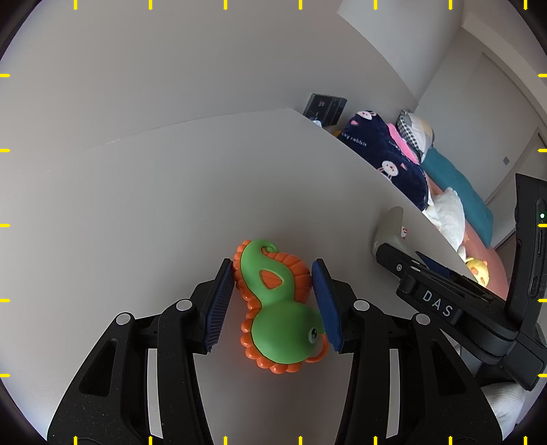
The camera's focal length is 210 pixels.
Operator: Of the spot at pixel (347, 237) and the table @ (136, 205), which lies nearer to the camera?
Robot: the table @ (136, 205)
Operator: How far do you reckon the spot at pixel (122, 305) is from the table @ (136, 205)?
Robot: ~3.0 inches
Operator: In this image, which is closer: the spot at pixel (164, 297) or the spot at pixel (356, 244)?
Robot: the spot at pixel (164, 297)
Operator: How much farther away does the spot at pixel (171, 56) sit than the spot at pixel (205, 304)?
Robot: ~2.6 inches
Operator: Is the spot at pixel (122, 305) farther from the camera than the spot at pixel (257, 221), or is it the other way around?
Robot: the spot at pixel (257, 221)
